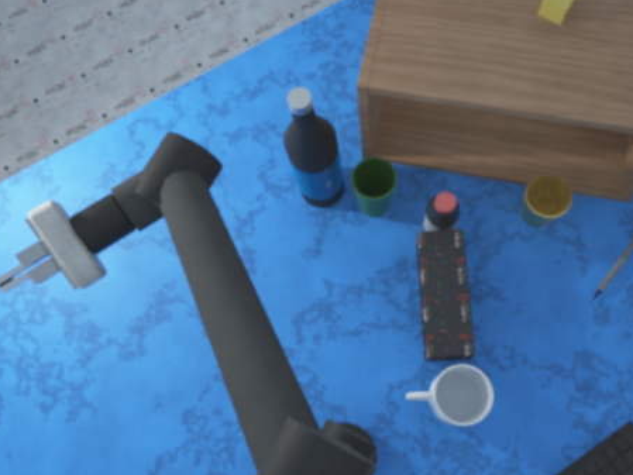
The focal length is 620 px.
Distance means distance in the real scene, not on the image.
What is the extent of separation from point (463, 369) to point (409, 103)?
461 mm

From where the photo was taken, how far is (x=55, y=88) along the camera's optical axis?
6.991ft

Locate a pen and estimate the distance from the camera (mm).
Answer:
(619,262), 954 mm

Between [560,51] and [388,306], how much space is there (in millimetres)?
450

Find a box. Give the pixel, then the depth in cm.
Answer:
(444, 296), 90.6 cm

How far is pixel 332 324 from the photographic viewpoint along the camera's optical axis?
0.985m

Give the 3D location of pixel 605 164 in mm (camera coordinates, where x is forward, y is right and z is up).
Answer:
(998, 476, 121)

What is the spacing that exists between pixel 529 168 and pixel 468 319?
29.2cm

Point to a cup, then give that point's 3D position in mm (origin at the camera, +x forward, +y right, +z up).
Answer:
(374, 183), at (1013, 95, 88)

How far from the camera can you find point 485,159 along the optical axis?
1.022 m

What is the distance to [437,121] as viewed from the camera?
1.051 meters

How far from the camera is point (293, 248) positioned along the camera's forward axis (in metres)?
1.028

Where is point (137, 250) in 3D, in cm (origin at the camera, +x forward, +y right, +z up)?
(105.7, -30.0, -2.1)

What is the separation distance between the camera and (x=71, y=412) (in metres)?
0.990

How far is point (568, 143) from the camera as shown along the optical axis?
101.5cm

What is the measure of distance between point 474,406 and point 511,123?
47.3cm

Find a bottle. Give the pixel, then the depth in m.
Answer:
(441, 213), 0.907 m

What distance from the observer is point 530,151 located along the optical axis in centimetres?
101.8
